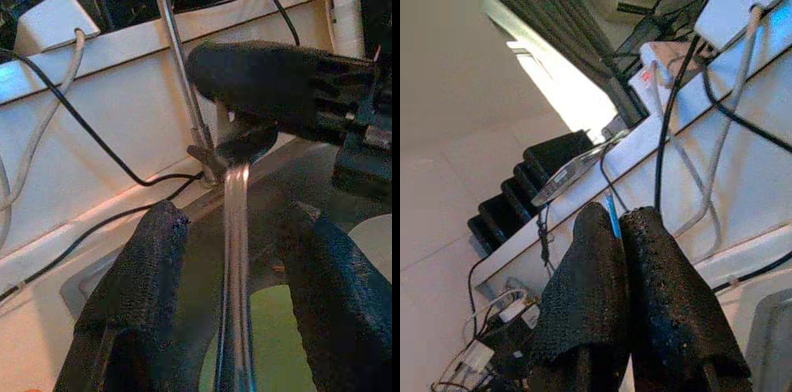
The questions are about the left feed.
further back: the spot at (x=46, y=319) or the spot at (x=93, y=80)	the spot at (x=93, y=80)
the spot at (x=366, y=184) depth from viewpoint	0.124 m
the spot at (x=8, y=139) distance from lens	0.367 m
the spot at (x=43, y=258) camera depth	0.426 m
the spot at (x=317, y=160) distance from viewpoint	0.538 m
